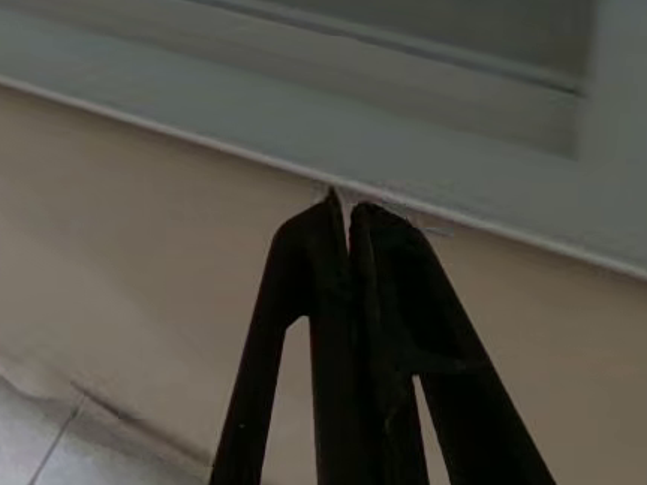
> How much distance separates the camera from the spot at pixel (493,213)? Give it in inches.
roughly 13.8 in
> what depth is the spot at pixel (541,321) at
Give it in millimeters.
roughly 368 mm
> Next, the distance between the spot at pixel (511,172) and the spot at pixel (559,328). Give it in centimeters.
roughly 6.5 cm
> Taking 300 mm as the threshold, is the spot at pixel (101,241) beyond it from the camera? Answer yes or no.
yes
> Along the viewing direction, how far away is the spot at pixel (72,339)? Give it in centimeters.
roughly 39.9 cm
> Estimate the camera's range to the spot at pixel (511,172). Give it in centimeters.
roughly 34.1 cm
